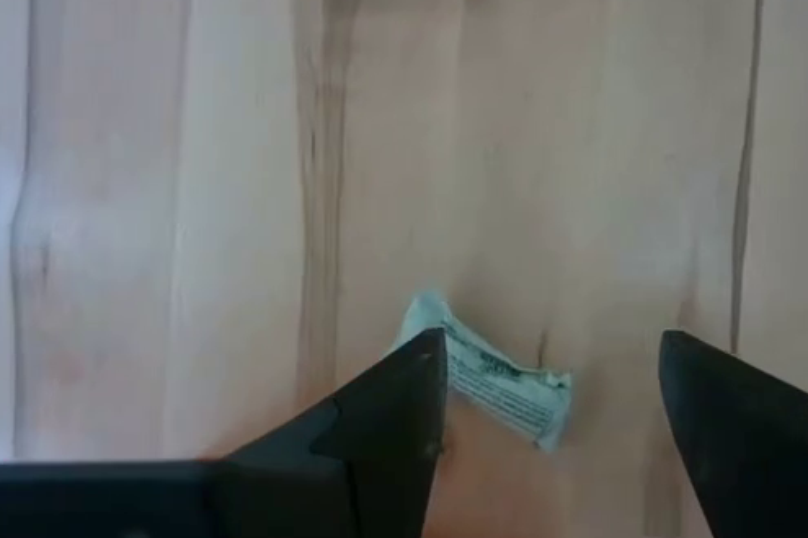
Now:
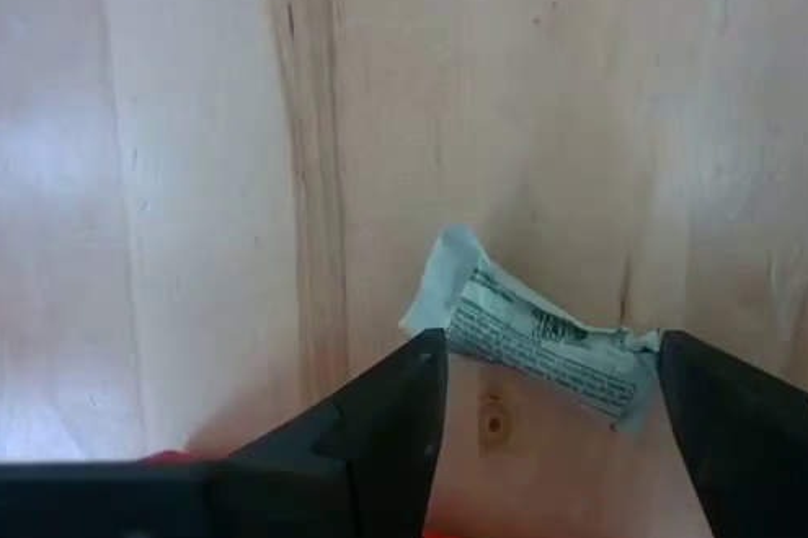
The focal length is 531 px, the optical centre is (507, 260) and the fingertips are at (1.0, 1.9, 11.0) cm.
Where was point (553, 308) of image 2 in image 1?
[496, 352]
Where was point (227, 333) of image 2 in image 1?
[240, 370]
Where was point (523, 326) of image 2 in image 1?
[472, 364]
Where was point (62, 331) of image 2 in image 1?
[109, 370]
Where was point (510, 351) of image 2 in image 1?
[461, 381]
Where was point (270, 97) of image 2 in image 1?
[292, 196]
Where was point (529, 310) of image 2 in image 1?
[478, 353]
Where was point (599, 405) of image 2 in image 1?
[525, 425]
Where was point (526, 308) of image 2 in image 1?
[476, 351]
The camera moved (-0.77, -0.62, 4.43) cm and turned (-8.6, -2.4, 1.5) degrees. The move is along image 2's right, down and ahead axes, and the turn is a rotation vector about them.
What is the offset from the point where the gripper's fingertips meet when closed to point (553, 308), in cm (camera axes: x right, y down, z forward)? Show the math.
Same point in image 1: (496, 352)
Lens distortion: small
With the camera's turn undone = (496, 352) rotated by (8.6, 2.4, -1.5) degrees = (520, 271)
Shift in y = 271 - 308 = -37 px
Pixels from centre = 271 - 260 = 11 px
Depth = (focal length * move down - pixels from centre * move ahead) / shift = (531 * (-0.62) - 11 * 4.43) / (-37) = (-329.22 - 48.73) / (-37) = -377.95 / (-37) = 10.2 cm
Right of the camera = (x - centre x) * depth / focal length = (553 - 507) * 10.2 / 531 = 0.9 cm
Down from the camera = (y - centre y) * depth / focal length = (308 - 260) * 10.2 / 531 = 0.9 cm
Offset = (right, down, depth) - fingertips = (0.9, 0.9, 10.2) - (1.0, 1.9, 11.0) = (-0.1, -1.0, -0.8) cm
Would closing now pinch that exact spot? maybe
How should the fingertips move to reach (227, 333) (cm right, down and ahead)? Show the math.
Same point in image 1: (240, 370)
Lens distortion: small
With the camera's turn undone = (240, 370) rotated by (8.6, 2.4, -1.5) degrees = (274, 294)
Shift in x = 274 - 227 = 47 px
Pixels from centre = 274 - 507 = -233 px
Depth = (focal length * move right - pixels from centre * move ahead) / shift = (531 * (-0.77) - (-233) * 4.43) / 47 = (-408.87 - (-1032.19)) / 47 = 623.32 / 47 = 13.3 cm
Right of the camera = (x - centre x) * depth / focal length = (227 - 507) * 13.3 / 531 = -7.0 cm
Down from the camera = (y - centre y) * depth / focal length = (333 - 260) * 13.3 / 531 = 1.8 cm
Offset = (right, down, depth) - fingertips = (-7.0, 1.8, 13.3) - (1.0, 1.9, 11.0) = (-8.0, -0.1, 2.3) cm
Would closing now pinch that exact spot? no
